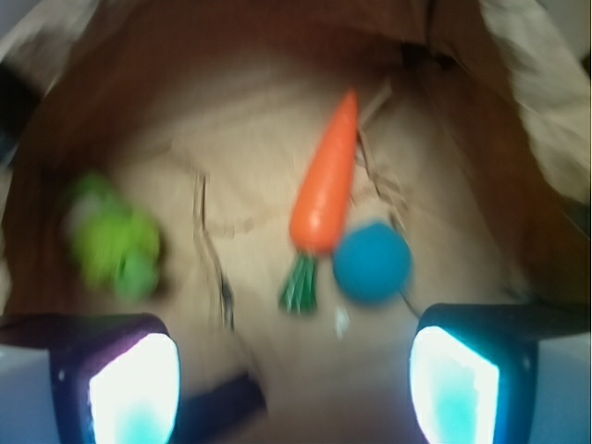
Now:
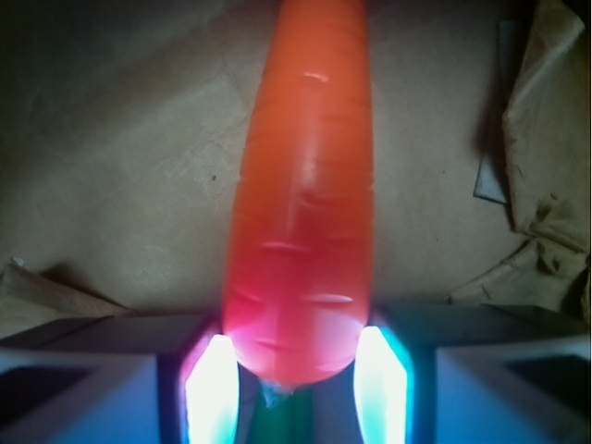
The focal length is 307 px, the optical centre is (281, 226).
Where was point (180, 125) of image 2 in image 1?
[233, 114]
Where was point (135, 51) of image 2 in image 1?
[222, 84]
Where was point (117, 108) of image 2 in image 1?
[210, 103]
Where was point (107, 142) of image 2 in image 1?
[203, 115]
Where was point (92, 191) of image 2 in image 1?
[191, 133]
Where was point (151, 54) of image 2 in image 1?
[228, 86]
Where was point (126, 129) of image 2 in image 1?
[211, 112]
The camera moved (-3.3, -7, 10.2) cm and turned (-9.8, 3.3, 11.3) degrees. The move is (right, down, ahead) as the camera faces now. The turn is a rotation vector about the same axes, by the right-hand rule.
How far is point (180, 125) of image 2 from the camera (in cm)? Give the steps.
Same point in image 1: (233, 114)
Lens distortion: small
With the camera's turn undone = (233, 114) rotated by (9.8, -3.3, -11.3) degrees = (182, 63)
Parallax in y = 63 - 125 = -62 px
Pixels from centre = 63 - 226 = -163 px
Depth = (focal length · move down - pixels from centre · move ahead) / parallax = (307 · (-7) - (-163) · 10.2) / (-62) = (-2149 - (-1662.6)) / (-62) = -486.4 / (-62) = 7.8 cm
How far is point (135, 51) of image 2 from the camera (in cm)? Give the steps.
Same point in image 1: (222, 84)
Lens distortion: too large to triangulate
Depth ≈ 7.6 cm
